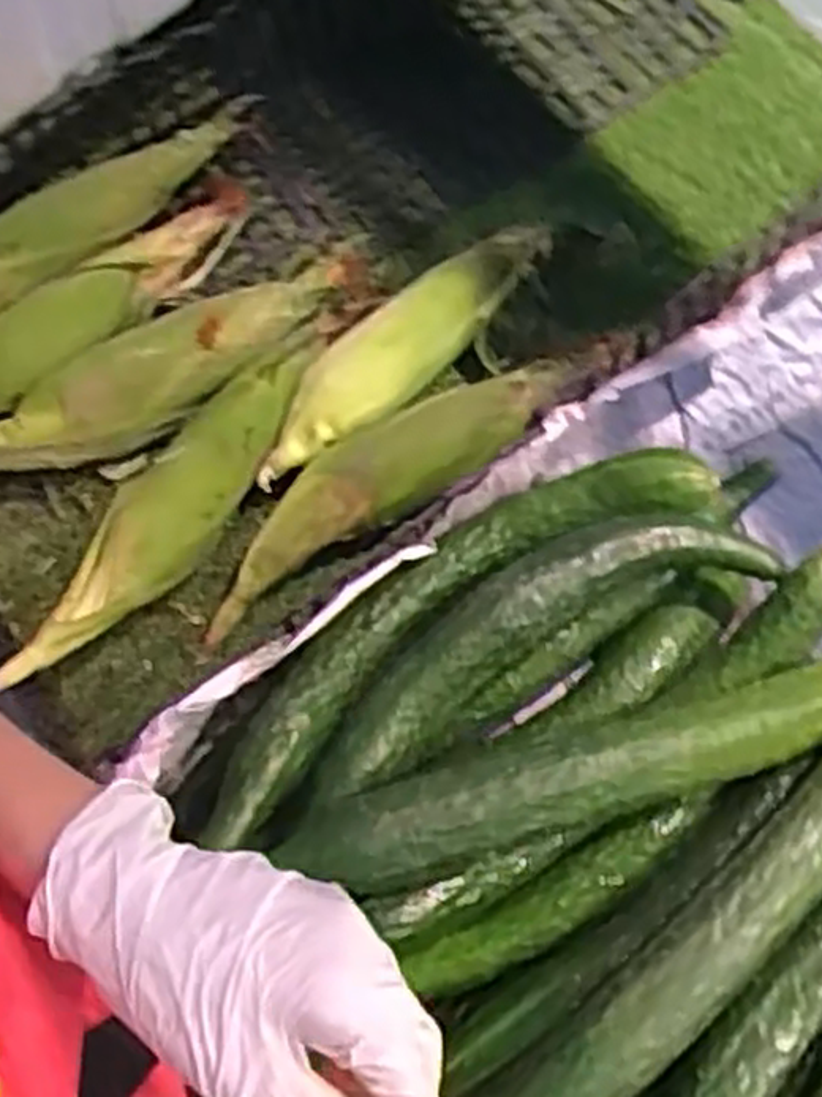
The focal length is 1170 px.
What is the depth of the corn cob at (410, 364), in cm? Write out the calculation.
Opposite edges: (262, 465), (551, 247)
True span ~ 25.0 cm
Span in pixels = sqrt((551 - 262)**2 + (465 - 247)**2) = 362 px
Distance = focal length * true span / span in pixels = 1170 * 25.0 / 362 = 80.8 cm
